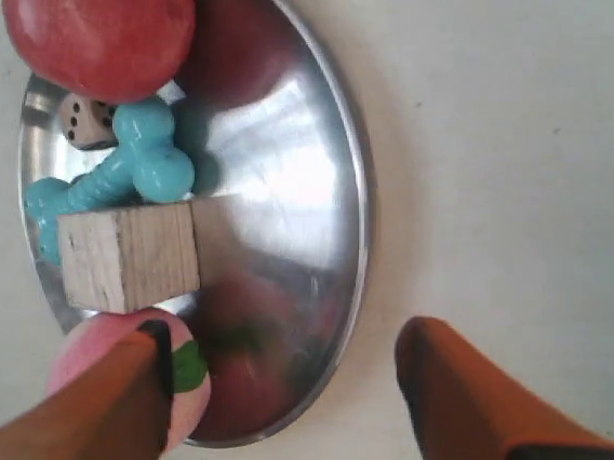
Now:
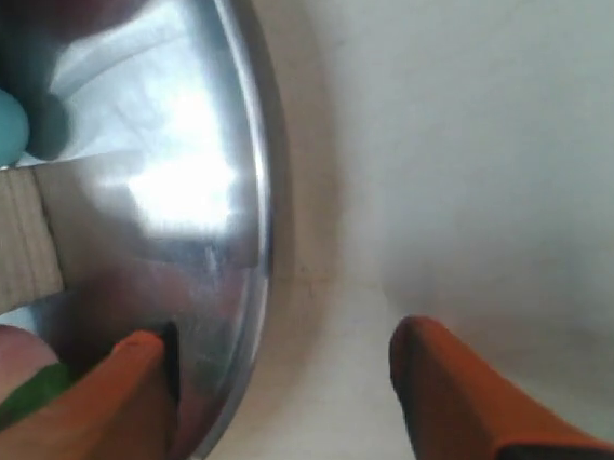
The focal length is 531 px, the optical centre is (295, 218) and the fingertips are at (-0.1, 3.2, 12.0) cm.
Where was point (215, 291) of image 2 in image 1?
[316, 308]
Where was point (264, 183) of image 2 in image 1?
[364, 235]
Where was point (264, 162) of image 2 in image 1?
[366, 221]
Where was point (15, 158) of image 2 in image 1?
[182, 195]
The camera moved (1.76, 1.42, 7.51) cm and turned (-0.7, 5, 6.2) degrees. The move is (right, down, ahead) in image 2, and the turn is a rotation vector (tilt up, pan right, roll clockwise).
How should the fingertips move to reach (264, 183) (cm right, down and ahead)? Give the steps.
Same point in image 1: (364, 235)
Lens distortion: small
With the camera's turn undone = (364, 235) rotated by (0.7, -5, -6.2) degrees = (318, 223)
Disparity in x = 318 - 264 = 54 px
Pixels from centre = 318 - 295 = 23 px
Depth = (focal length * move right - pixels from centre * move ahead) / disparity = (531 * 1.76 - 23 * 7.51) / 54 = (934.56 - 172.73) / 54 = 761.83 / 54 = 14.1 cm
Right of the camera = (x - centre x) * depth / focal length = (264 - 295) * 14.1 / 531 = -0.8 cm
Down from the camera = (y - centre y) * depth / focal length = (183 - 218) * 14.1 / 531 = -0.9 cm
Offset = (right, down, depth) - fingertips = (-0.8, -0.9, 14.1) - (-0.1, 3.2, 12.0) = (-0.7, -4.1, 2.1) cm
Between the fingers? no
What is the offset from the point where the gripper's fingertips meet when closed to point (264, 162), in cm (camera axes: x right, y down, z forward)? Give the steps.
Same point in image 1: (366, 221)
Lens distortion: small
With the camera's turn undone = (366, 221) rotated by (0.7, -5, -6.2) degrees = (319, 209)
Disparity in x = 319 - 264 = 55 px
Pixels from centre = 319 - 295 = 24 px
Depth = (focal length * move right - pixels from centre * move ahead) / disparity = (531 * 1.76 - 24 * 7.51) / 55 = (934.56 - 180.24) / 55 = 754.32 / 55 = 13.7 cm
Right of the camera = (x - centre x) * depth / focal length = (264 - 295) * 13.7 / 531 = -0.8 cm
Down from the camera = (y - centre y) * depth / focal length = (162 - 218) * 13.7 / 531 = -1.4 cm
Offset = (right, down, depth) - fingertips = (-0.8, -1.4, 13.7) - (-0.1, 3.2, 12.0) = (-0.7, -4.6, 1.7) cm
Between the fingers? no
